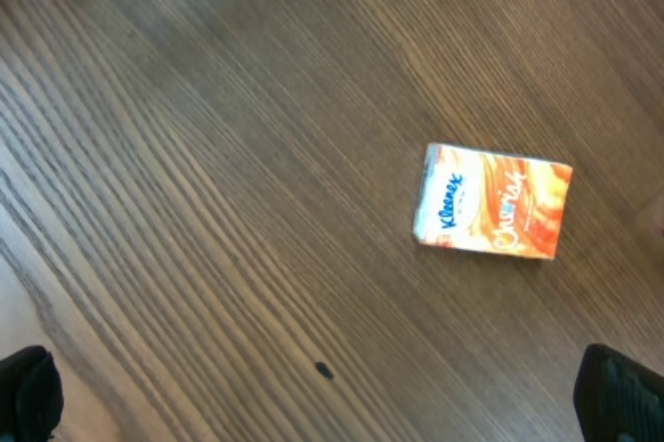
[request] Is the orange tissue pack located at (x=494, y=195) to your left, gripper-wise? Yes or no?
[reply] No
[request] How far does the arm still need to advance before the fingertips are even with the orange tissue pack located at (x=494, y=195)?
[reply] Approx. 0.165 m
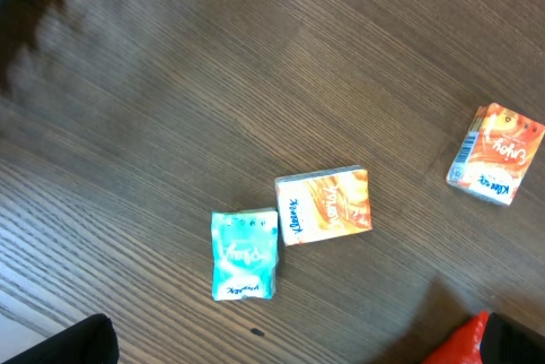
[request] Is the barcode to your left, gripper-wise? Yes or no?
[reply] No
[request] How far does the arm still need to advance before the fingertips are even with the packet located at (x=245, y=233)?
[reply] Approx. 0.167 m
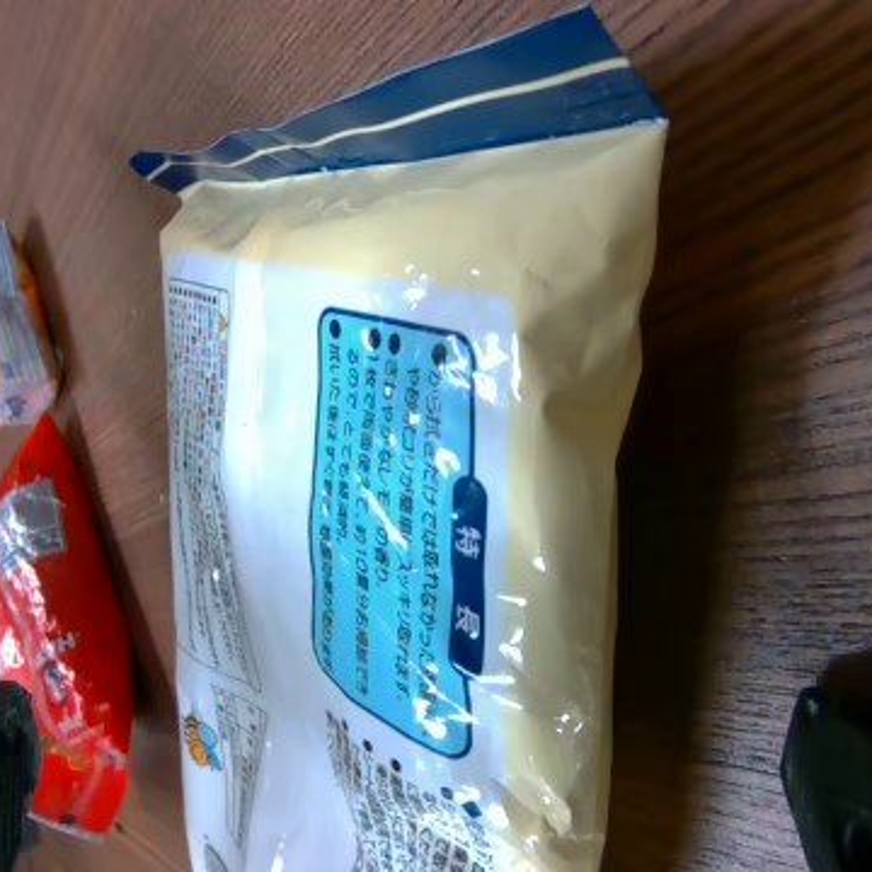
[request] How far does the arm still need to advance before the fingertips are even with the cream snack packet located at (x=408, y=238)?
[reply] Approx. 0.039 m
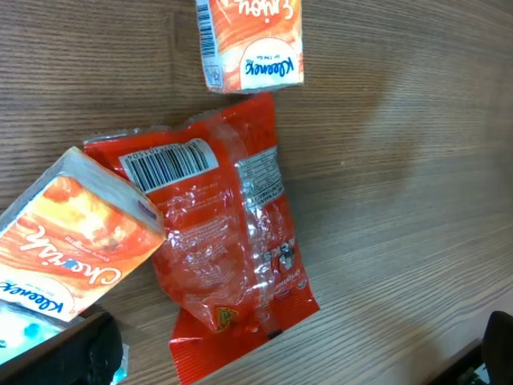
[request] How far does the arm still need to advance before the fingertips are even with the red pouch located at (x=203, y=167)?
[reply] Approx. 0.107 m
